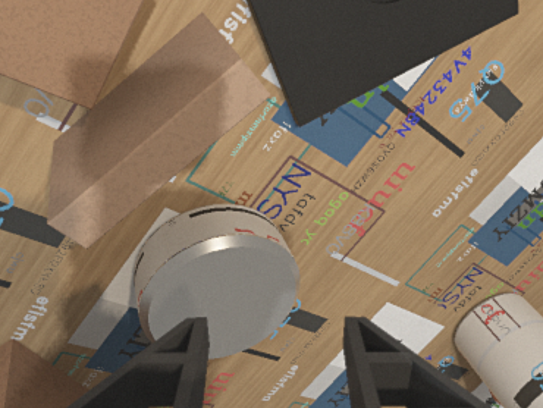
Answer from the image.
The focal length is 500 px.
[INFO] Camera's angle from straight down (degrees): 40
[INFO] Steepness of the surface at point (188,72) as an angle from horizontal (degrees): 90
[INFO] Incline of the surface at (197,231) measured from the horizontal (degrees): 90
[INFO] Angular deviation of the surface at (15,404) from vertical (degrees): 0
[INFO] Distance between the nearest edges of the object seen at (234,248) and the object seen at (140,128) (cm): 4.9
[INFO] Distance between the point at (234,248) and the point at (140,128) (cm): 8.6
